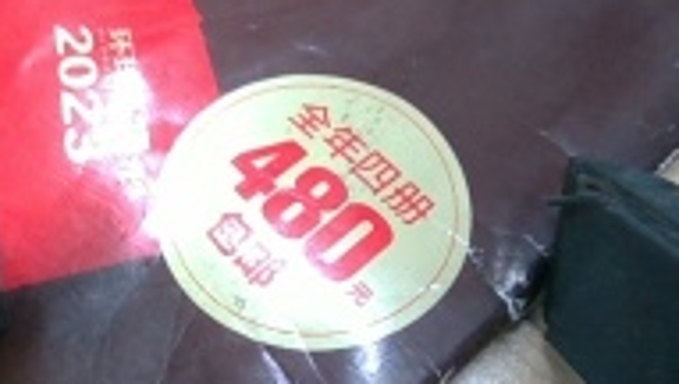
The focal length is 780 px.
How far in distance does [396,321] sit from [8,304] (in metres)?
0.048

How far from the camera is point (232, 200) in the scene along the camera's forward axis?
108 mm

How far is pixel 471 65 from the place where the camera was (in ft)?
0.396

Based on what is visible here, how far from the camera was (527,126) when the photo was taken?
4.59 inches

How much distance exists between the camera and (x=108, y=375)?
83 mm

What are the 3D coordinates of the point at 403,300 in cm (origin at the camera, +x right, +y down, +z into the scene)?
(0.8, 1.4, 10.3)

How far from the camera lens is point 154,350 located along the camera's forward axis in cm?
9.8

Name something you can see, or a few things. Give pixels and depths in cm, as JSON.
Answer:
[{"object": "round gold sticker", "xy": [311, 211], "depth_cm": 10.8}]

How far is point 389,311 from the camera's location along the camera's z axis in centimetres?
10.3

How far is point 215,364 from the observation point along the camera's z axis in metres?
0.098

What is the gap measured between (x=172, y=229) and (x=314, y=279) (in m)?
0.021

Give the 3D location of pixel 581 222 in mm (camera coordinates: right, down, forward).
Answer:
(26, 3, 90)

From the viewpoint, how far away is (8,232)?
0.093m

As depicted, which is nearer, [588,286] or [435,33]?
[588,286]

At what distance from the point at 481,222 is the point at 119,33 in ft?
0.196

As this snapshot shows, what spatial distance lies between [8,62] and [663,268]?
8.2cm

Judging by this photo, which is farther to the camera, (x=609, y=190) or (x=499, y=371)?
(x=499, y=371)

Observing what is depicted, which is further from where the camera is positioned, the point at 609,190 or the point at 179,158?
the point at 179,158
